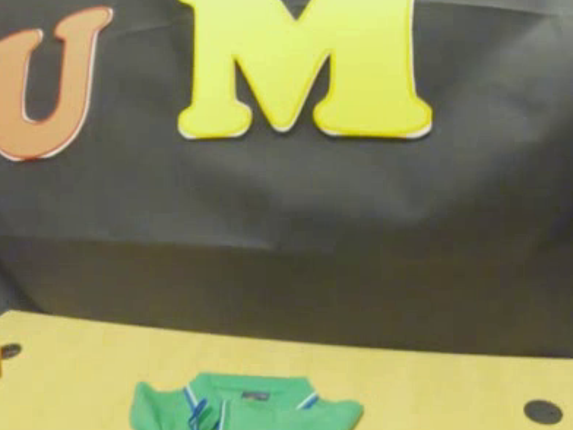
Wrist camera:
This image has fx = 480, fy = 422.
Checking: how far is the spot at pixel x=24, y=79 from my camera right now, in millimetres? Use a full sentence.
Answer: The camera sees the spot at pixel x=24, y=79 at a depth of 743 mm.
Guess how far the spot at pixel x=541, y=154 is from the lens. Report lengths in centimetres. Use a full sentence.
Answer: Looking through the camera, the spot at pixel x=541, y=154 is about 51.8 cm away.
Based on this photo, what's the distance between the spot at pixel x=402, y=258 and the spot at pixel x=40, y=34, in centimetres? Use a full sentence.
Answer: The vector from the spot at pixel x=402, y=258 to the spot at pixel x=40, y=34 has a length of 78.6 cm.
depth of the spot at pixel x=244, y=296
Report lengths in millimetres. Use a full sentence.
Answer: The spot at pixel x=244, y=296 lies at roughly 701 mm from the camera.
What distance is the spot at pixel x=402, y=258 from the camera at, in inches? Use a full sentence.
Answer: From the viewpoint of this photo, the spot at pixel x=402, y=258 is 24.0 in away.
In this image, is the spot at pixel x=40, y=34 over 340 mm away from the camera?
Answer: yes
